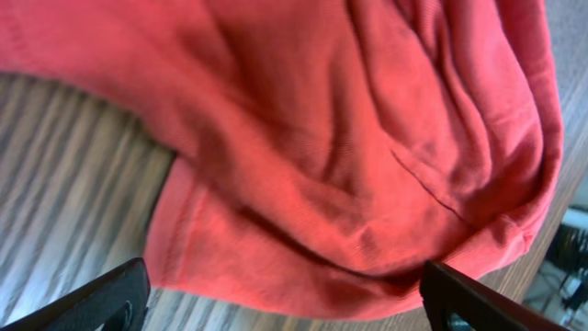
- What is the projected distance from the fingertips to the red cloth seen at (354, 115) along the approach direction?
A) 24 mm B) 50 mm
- B
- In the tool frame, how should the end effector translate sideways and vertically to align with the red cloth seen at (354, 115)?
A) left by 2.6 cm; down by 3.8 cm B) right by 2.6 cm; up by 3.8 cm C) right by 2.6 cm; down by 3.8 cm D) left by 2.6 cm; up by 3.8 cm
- B
